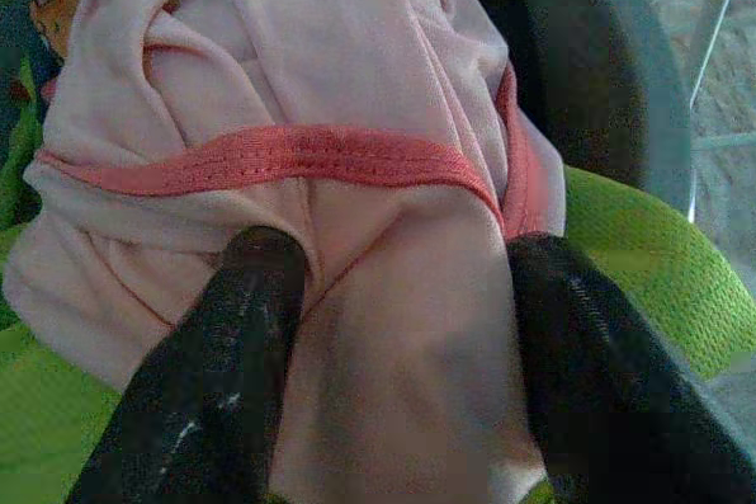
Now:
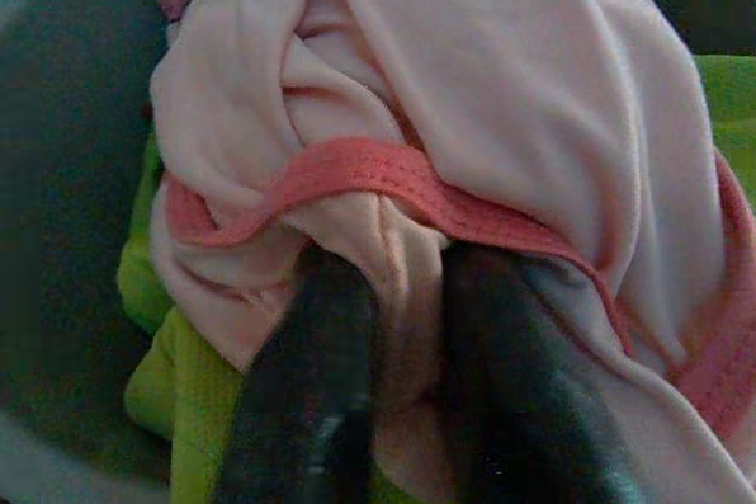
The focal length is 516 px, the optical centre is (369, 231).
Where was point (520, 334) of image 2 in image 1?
on the gripper
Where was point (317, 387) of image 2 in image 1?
on the gripper
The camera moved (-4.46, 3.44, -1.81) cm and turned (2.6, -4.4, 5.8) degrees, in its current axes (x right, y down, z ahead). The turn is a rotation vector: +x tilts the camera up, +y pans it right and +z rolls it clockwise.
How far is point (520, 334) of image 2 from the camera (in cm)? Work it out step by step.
Same point in image 1: it moves with the camera, so can't triangulate
Estimated depth ≈ 6.3 cm
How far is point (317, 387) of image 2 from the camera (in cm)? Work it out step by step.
Same point in image 1: it moves with the camera, so can't triangulate
Estimated depth ≈ 5.8 cm
